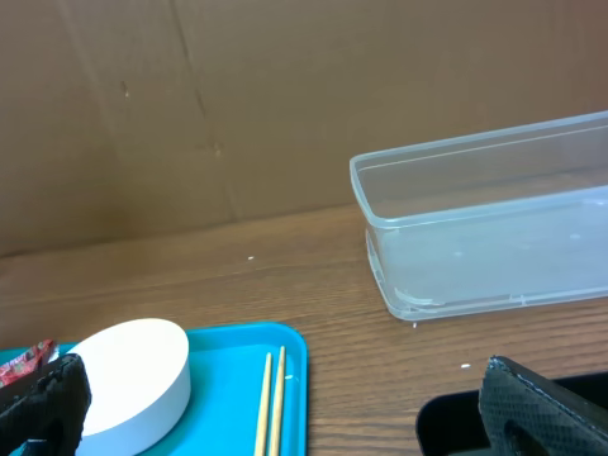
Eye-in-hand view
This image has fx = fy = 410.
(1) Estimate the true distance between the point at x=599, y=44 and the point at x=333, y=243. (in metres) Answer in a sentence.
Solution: The point at x=333, y=243 lies at a distance from the point at x=599, y=44 of about 0.417 metres.
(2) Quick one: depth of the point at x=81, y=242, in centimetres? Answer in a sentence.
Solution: The camera is separated from the point at x=81, y=242 by 67.9 centimetres.
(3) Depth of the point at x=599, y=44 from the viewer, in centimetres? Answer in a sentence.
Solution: The point at x=599, y=44 appears at a camera distance of 53.2 centimetres.
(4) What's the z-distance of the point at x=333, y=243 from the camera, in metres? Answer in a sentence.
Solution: Along the camera's viewing axis, the point at x=333, y=243 is 0.537 metres out.
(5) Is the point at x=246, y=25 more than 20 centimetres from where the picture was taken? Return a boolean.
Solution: True
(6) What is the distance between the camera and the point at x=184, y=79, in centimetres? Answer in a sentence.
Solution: Along the camera's viewing axis, the point at x=184, y=79 is 55.3 centimetres out.
